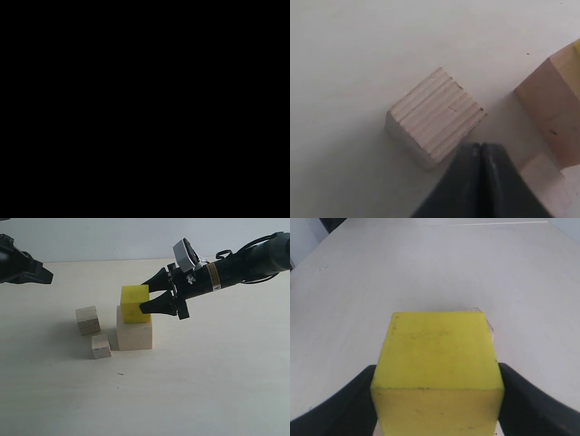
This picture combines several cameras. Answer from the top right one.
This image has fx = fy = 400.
width (the plywood cube located at column 436, row 115): 57 millimeters
the plywood cube located at column 436, row 115 camera distance: 268 millimeters
